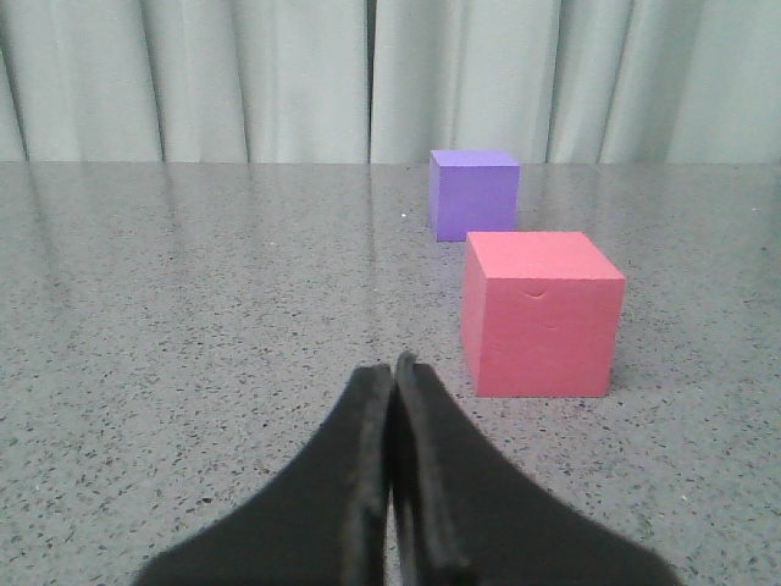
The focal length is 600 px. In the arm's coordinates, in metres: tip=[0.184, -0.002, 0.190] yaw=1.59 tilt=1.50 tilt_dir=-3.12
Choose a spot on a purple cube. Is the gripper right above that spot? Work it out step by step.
Purple cube: pixel (475, 193)
Spot straight below the gripper: below the picture
Offset right in the picture ≈ 0.068 m
Offset up in the picture ≈ 0.342 m
Picture right, in the arm's axes = (cos(yaw), sin(yaw)) = (cos(1.59), sin(1.59)) = (-0.019, 1.000)
Picture up, in the arm's axes = (-sin(yaw), cos(yaw)) = (-1.000, -0.019)
Move = offset right * picture right + offset up * picture up = 0.068 * (-0.019, 1.000) + 0.342 * (-1.000, -0.019) = (-0.343, 0.062) m
Target = tip + move = (0.184, -0.002) + (-0.343, 0.062) = (-0.159, 0.060) m
Length of the move = sqrt((-0.343)^2 + 0.062^2) = 0.349 m
Lined up (within 0.02 m)? 0.349 >= 0.02, so no
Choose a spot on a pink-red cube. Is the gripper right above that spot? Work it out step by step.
Pink-red cube: pixel (539, 313)
Spot straight below the gripper: below the picture
Offset right in the picture ≈ 0.068 m
Offset up in the picture ≈ 0.138 m
Picture right, in the arm's axes = (cos(yaw), sin(yaw)) = (cos(1.59), sin(1.59)) = (-0.019, 1.000)
Picture up, in the arm's axes = (-sin(yaw), cos(yaw)) = (-1.000, -0.019)
Move = offset right * picture right + offset up * picture up = 0.068 * (-0.019, 1.000) + 0.138 * (-1.000, -0.019) = (-0.139, 0.065) m
Target = tip + move = (0.184, -0.002) + (-0.139, 0.065) = (0.045, 0.063) m
Length of the move = sqrt((-0.139)^2 + 0.065^2) = 0.153 m
Lined up (within 0.02 m)? 0.153 >= 0.02, so no
